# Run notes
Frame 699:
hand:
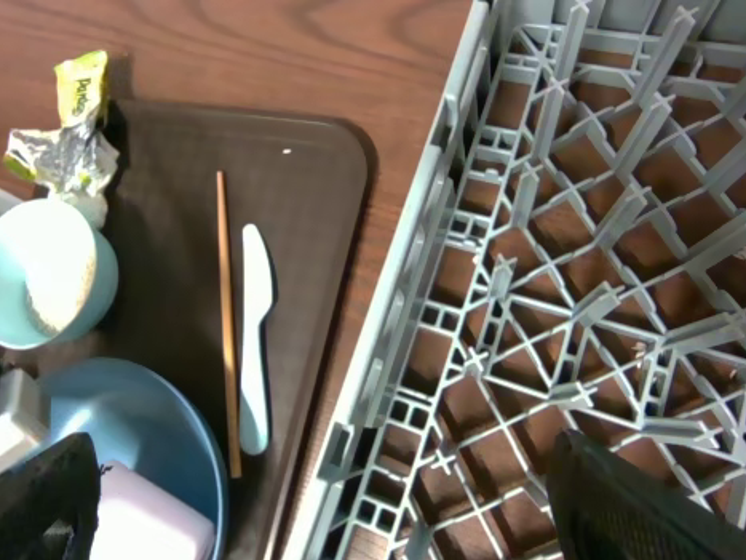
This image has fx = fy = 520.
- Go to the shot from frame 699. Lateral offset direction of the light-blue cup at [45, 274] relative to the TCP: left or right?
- left
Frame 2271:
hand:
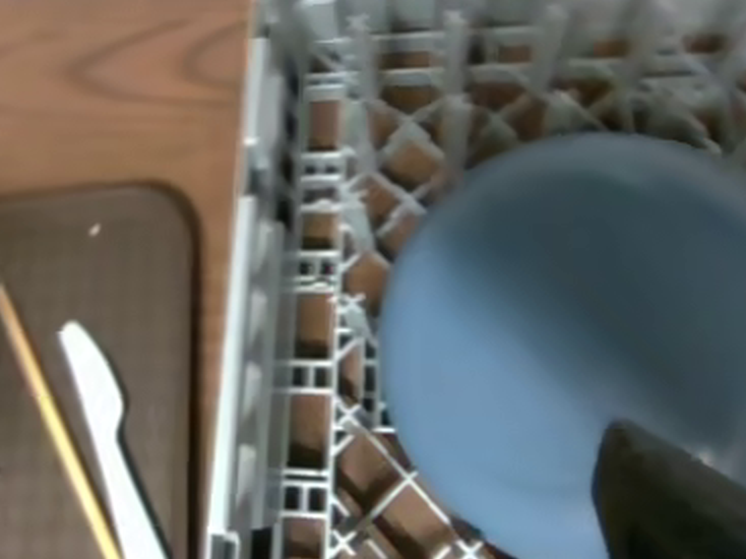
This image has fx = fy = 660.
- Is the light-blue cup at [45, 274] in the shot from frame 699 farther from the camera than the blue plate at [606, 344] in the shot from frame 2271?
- yes
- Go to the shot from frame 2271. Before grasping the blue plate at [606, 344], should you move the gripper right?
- yes
